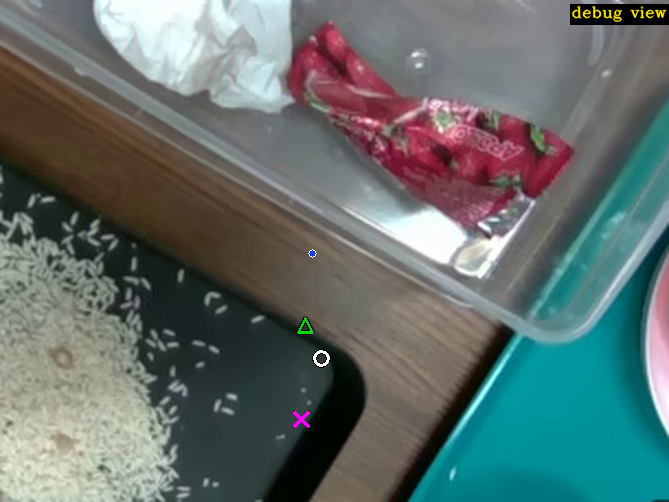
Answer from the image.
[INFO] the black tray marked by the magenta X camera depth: 361 mm.
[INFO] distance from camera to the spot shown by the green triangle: 359 mm.
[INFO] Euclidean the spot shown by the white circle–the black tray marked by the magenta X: 33 mm.
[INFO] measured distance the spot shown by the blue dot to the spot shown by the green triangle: 37 mm.
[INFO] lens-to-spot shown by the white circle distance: 359 mm.
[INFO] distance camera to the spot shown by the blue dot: 359 mm.
